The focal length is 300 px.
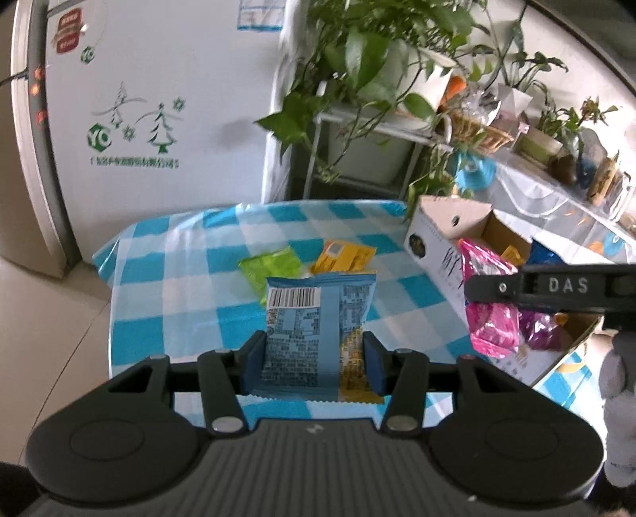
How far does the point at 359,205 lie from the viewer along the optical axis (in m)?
0.546

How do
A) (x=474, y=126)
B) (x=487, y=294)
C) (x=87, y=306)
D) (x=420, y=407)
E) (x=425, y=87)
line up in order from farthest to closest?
(x=87, y=306), (x=474, y=126), (x=425, y=87), (x=487, y=294), (x=420, y=407)

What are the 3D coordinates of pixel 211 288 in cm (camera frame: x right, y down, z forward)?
(-11.3, 2.1, 31.1)

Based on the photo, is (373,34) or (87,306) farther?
(87,306)

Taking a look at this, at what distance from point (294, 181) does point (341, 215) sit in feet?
0.922

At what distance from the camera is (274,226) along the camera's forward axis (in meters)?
0.439

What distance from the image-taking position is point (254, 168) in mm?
441

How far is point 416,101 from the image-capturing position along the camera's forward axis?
14.36 inches

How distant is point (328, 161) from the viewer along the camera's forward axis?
743 mm

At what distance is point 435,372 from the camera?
0.089 m

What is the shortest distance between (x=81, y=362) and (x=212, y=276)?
1.464 ft

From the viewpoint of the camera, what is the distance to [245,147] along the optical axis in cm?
41.9

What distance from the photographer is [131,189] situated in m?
0.476

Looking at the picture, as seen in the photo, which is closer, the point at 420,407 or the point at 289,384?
the point at 420,407

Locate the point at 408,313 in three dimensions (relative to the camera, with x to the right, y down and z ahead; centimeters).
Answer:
(10.8, 5.2, 32.8)

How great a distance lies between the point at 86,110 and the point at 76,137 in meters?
0.070

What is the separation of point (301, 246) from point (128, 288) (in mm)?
230

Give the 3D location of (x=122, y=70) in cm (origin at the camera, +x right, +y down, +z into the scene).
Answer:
(-31.5, -32.4, 32.8)

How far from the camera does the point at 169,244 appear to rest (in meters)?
0.362

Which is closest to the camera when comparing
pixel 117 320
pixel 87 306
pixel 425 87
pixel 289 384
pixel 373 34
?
pixel 289 384

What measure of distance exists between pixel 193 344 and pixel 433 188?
44.4cm

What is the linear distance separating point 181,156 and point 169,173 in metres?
0.042
